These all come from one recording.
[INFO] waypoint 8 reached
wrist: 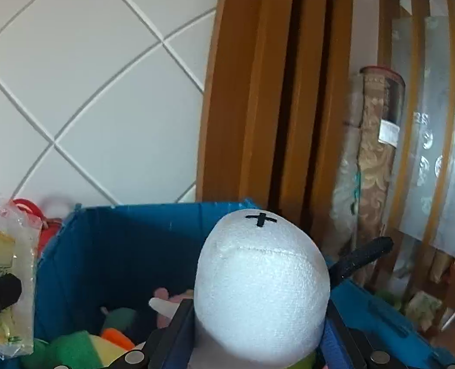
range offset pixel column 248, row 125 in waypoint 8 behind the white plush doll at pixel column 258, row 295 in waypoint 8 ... 62.4 cm.
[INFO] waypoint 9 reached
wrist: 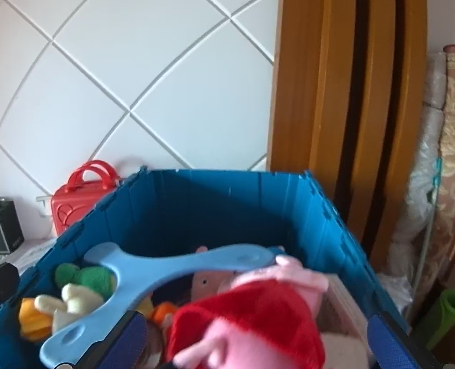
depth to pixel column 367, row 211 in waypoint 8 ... 92.3 cm.
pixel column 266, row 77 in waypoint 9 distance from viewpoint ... 75.7 cm.
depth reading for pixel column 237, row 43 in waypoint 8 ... 65.0 cm.
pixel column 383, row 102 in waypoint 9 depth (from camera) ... 64.8 cm.
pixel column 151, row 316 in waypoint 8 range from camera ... 38.0 cm.
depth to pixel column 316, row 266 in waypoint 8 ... 9.2 cm.
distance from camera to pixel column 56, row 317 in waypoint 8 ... 25.1 cm.
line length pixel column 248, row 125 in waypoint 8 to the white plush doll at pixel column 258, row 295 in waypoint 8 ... 65.6 cm.
